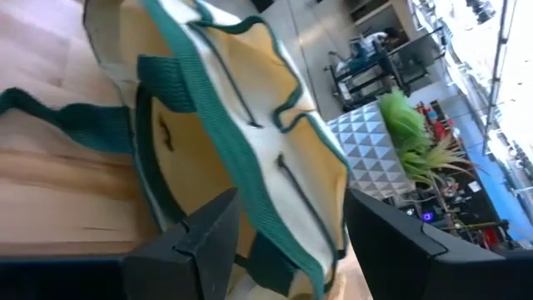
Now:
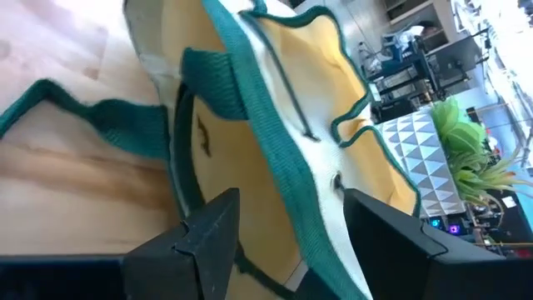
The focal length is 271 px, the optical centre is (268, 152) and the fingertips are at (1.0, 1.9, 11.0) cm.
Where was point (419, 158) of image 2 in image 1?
[370, 145]
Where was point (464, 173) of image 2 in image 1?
[408, 155]
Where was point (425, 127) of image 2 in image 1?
[373, 117]
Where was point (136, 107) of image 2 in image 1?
[99, 109]
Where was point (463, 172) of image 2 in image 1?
[407, 154]
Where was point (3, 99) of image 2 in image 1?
out of view
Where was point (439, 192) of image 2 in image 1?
[389, 173]
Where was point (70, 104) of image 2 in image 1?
[37, 109]
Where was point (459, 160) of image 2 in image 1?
[405, 144]
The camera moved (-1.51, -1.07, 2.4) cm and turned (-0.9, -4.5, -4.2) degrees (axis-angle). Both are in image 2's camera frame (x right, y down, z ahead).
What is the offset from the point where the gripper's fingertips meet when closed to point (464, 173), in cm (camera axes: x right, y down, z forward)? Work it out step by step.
Same point in image 1: (408, 155)
Lens distortion: small
With the camera's turn undone = (408, 155) rotated by (0.9, 4.5, 4.2) degrees = (436, 162)
Parallax in x = 436 − 464 = -28 px
Pixels from centre = 436 − 268 = 168 px
Depth = (focal length × move right − pixels from centre × move ahead) / parallax = (271 × (-1.51) − 168 × 2.4) / (-28) = (-409.21 − 403.2) / (-28) = -812.41 / (-28) = 29.0 cm
Right of the camera ≈ 21.2 cm
Down from the camera ≈ 2.3 cm
Offset = (right, down, depth) − fingertips = (21.2, 2.3, 29.0) − (1.0, 1.9, 11.0) = (20.2, 0.4, 18.0) cm
Would the fingertips close on that exact spot? no
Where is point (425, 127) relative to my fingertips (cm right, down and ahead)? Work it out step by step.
Same point in image 1: (373, 117)
Lens distortion: small
With the camera's turn undone = (373, 117) rotated by (0.9, 4.5, 4.2) degrees = (401, 120)
Parallax in x = 401 − 425 = -24 px
Pixels from centre = 401 − 268 = 133 px
Depth = (focal length × move right − pixels from centre × move ahead) / parallax = (271 × (-1.51) − 133 × 2.4) / (-24) = (-409.21 − 319.2) / (-24) = -728.41 / (-24) = 30.4 cm
Right of the camera = (x − centre x) × depth / focal length = (425 − 268) × 30.4 / 271 = 17.6 cm
Down from the camera = (y − centre y) × depth / focal length = (127 − 152) × 30.4 / 271 = -2.8 cm
Offset = (right, down, depth) − fingertips = (17.6, -2.8, 30.4) − (1.0, 1.9, 11.0) = (16.6, -4.7, 19.4) cm
Would the fingertips close on that exact spot? no
